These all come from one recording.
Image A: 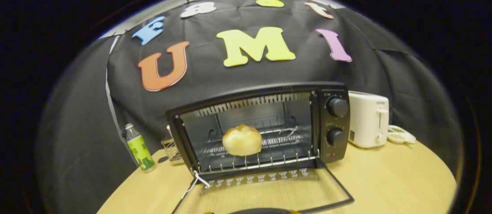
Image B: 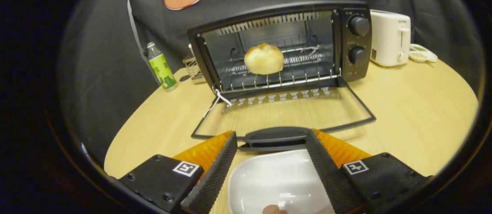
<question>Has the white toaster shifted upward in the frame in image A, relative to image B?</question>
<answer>No.</answer>
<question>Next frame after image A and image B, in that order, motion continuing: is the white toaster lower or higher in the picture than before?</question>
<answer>Higher.</answer>
